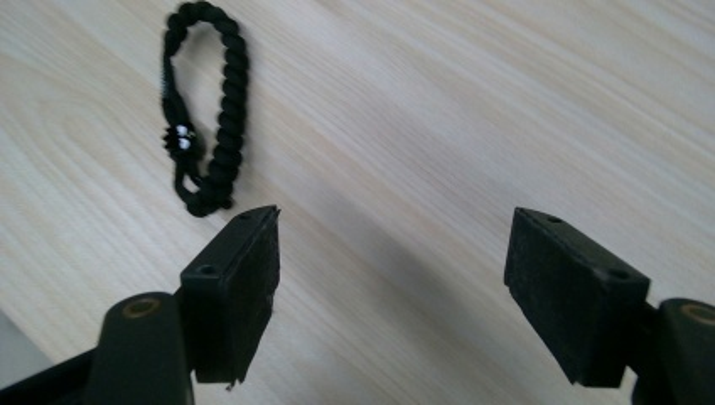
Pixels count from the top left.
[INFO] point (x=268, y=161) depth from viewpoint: 14.9 cm.
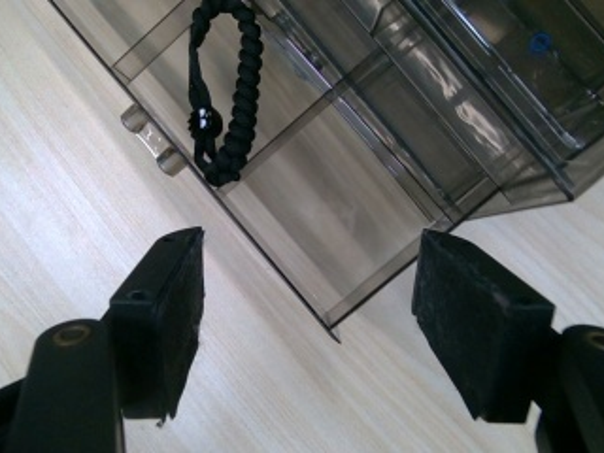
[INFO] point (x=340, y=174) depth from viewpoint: 22.3 cm.
